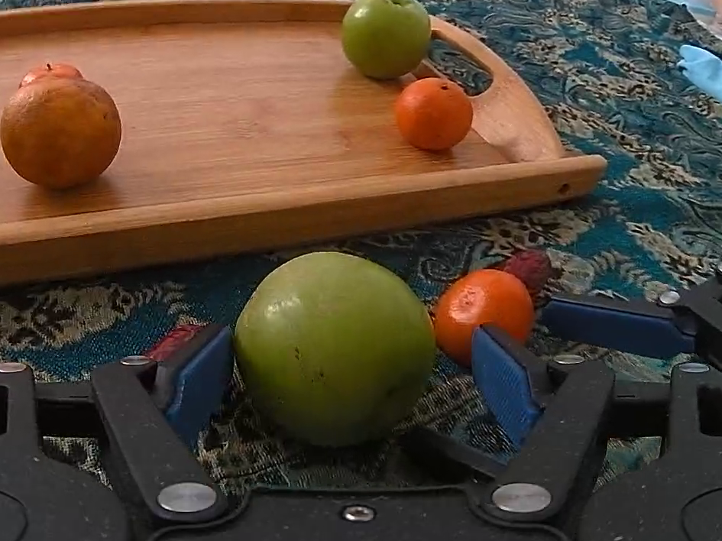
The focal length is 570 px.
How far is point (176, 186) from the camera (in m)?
0.240
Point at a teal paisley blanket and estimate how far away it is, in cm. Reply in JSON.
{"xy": [668, 176], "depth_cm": 33.8}
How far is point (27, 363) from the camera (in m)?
0.158
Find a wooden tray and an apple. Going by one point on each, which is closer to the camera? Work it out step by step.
Wooden tray: pixel (256, 141), depth: about 28.0 cm
Apple: pixel (388, 31), depth: about 34.1 cm
Compare the depths: 28.0 < 34.1
Answer: wooden tray
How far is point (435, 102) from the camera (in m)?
0.285
